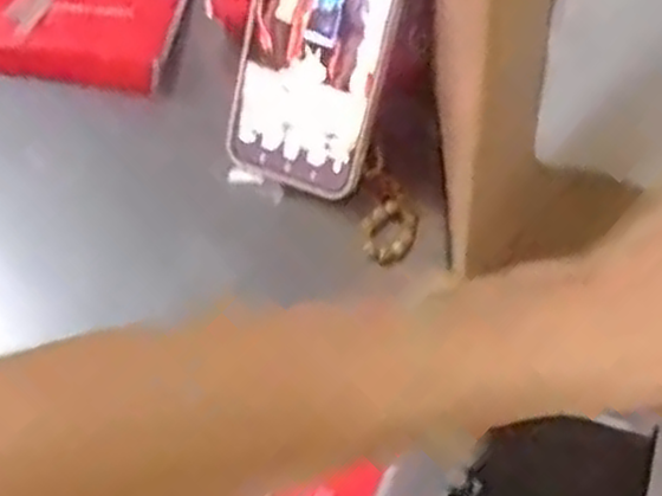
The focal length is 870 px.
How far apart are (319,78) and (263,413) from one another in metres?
0.259

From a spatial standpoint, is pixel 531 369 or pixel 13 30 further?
pixel 13 30

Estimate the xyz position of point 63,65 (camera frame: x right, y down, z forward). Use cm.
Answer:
(-15.2, -10.0, 52.2)

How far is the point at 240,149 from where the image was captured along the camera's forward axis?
1.561ft

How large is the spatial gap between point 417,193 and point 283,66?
0.304 ft

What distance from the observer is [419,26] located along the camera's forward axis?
0.439 meters

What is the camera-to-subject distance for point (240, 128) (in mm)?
471

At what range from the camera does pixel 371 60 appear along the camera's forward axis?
44.2 cm

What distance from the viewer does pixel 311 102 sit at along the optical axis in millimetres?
457

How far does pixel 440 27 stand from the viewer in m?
0.441

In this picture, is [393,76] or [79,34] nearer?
[393,76]

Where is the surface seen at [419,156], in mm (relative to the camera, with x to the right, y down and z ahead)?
(45, -45, 455)

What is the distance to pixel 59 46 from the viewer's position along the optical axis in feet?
1.713

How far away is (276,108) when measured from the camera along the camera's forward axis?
1.518ft

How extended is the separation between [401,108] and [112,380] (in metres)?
0.256

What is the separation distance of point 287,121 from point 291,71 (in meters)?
0.024

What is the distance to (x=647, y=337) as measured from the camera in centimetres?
22.1

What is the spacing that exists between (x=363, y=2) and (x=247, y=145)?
3.65 inches

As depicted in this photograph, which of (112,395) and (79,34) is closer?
(112,395)

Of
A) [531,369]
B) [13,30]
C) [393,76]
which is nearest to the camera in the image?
[531,369]

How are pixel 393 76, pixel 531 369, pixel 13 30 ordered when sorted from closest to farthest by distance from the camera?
pixel 531 369, pixel 393 76, pixel 13 30

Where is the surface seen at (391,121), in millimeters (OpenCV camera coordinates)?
(31, -61, 450)
